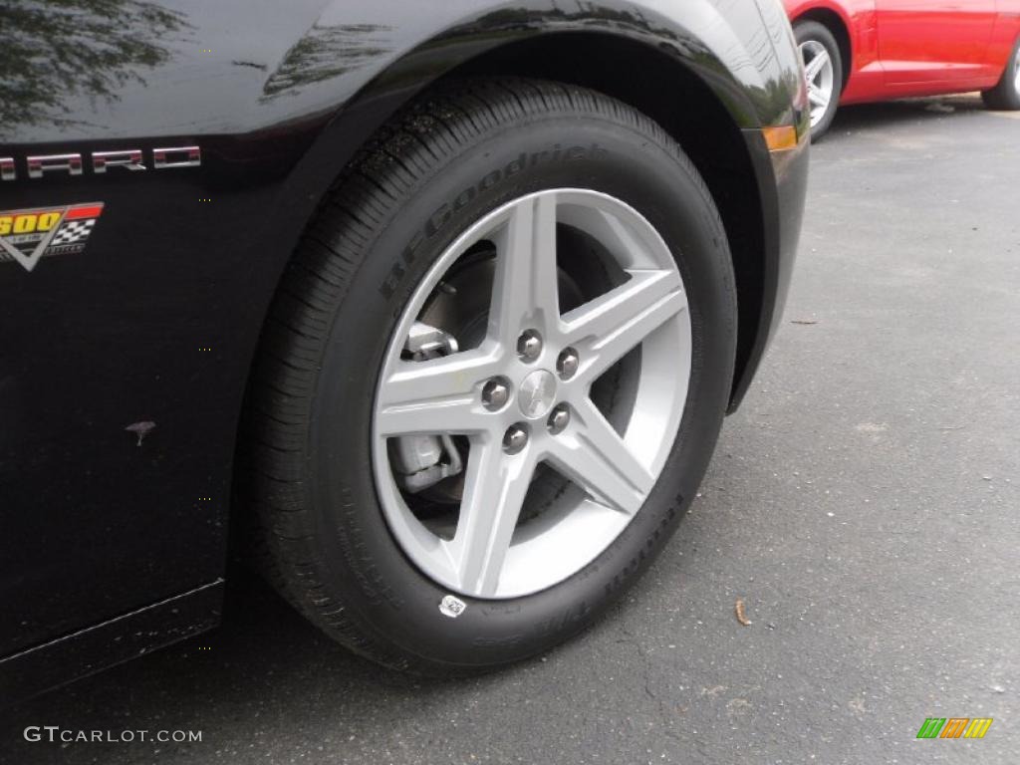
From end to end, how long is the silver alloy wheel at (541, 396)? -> Roughly 1.7 feet.
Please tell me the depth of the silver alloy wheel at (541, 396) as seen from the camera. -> Around 6.1 feet.
